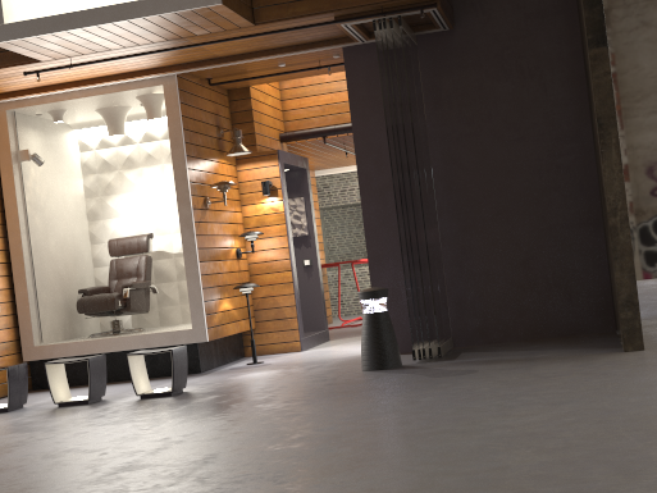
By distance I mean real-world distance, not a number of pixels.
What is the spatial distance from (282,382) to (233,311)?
2823 millimetres

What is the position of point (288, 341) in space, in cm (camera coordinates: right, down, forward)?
(-45, 108, 1289)

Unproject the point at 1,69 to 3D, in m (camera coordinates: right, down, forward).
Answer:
(-2.99, -1.61, 10.43)

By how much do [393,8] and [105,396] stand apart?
427cm

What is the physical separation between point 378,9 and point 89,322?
5390 mm

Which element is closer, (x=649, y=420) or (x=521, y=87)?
(x=649, y=420)

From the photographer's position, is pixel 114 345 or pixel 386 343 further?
pixel 114 345

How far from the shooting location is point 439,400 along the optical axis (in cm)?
710

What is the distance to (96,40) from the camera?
9687mm

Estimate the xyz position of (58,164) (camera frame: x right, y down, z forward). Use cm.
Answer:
(-303, -92, 1277)

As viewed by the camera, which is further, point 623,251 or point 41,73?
point 41,73

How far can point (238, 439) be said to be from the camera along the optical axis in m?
6.41

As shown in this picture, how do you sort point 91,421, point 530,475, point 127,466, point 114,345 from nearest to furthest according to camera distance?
point 530,475 → point 127,466 → point 91,421 → point 114,345

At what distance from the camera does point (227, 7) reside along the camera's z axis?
9079 millimetres

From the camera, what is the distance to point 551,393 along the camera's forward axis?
6.77 metres

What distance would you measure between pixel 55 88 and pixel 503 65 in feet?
14.6

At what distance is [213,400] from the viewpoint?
8.74 metres

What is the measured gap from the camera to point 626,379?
22.9ft

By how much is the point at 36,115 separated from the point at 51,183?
78 cm

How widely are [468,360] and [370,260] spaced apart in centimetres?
195

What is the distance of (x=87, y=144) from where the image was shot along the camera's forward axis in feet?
43.8

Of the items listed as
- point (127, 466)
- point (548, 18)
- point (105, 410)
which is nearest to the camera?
point (127, 466)

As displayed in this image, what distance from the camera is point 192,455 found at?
238 inches
